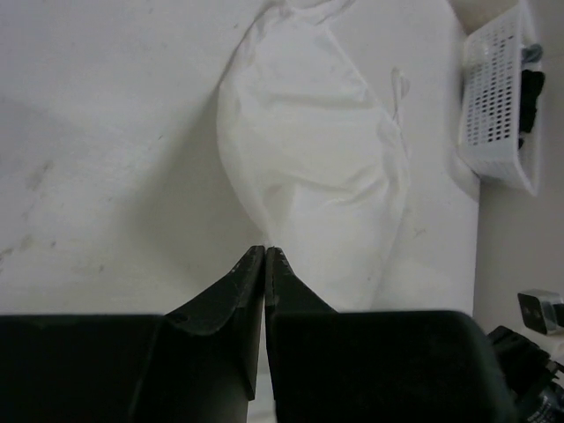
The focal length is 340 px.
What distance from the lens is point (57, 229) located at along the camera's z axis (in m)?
0.205

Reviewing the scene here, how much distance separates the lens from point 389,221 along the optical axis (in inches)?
19.19

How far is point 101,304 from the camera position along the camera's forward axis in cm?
22.1

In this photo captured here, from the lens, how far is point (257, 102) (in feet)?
1.036

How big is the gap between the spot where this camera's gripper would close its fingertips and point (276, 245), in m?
0.182

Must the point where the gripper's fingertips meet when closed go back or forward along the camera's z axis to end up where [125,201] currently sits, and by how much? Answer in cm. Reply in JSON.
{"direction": "forward", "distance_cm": 8.3}

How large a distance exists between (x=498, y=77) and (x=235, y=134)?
598 mm

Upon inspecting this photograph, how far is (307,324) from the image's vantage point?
33 millimetres

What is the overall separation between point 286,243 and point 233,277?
238 mm

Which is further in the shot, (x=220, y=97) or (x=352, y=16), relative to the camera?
(x=352, y=16)

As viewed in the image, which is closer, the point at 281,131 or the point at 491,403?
the point at 491,403

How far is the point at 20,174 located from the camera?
192 millimetres

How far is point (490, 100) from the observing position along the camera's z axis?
2.103ft

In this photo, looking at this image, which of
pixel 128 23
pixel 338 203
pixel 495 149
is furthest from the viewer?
pixel 495 149

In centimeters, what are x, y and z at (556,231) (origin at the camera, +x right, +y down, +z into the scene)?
(58.6, 3.1, 70.9)

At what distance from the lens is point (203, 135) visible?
27.6cm

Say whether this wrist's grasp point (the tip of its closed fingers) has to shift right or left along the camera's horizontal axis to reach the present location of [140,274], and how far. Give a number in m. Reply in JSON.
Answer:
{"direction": "left", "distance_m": 0.090}

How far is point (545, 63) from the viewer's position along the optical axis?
2.615 feet

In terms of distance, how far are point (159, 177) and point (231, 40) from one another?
14.1 centimetres

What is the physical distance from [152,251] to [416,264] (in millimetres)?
435

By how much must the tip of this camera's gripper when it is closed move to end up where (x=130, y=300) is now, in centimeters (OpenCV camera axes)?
(-9.5, 4.1, 8.5)

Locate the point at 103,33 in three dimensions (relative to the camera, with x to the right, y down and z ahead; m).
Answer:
(-0.113, -0.120, 0.223)

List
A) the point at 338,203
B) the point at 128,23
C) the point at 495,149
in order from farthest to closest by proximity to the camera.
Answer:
the point at 495,149
the point at 338,203
the point at 128,23

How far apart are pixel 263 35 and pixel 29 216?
0.248m

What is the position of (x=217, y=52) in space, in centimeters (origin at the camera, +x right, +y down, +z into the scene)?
(-4.9, -13.7, 28.6)

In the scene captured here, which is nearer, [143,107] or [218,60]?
[143,107]

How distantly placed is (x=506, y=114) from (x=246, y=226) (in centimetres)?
56.6
